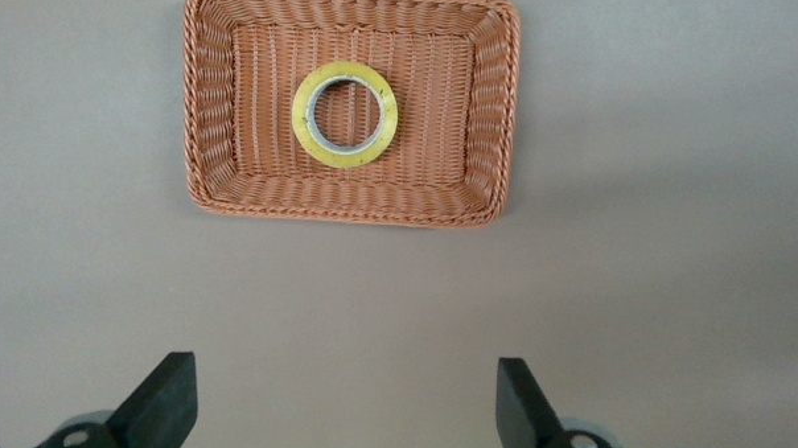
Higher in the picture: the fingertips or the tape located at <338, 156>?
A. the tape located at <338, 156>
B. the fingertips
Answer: A.
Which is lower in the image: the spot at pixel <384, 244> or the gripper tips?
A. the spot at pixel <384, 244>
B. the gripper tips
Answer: B.
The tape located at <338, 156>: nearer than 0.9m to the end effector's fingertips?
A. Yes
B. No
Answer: A.
